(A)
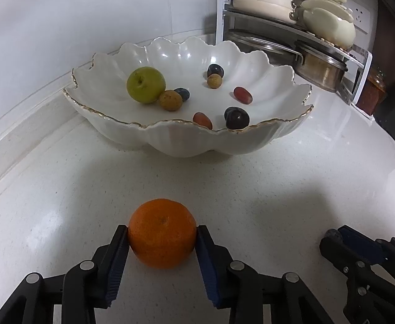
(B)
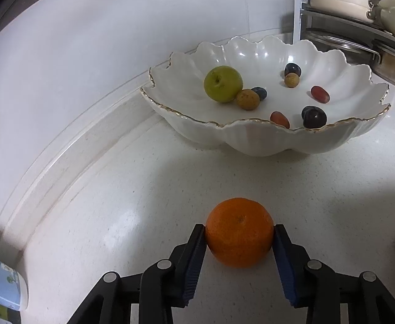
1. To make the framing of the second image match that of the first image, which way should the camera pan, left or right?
right
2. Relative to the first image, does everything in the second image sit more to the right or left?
right
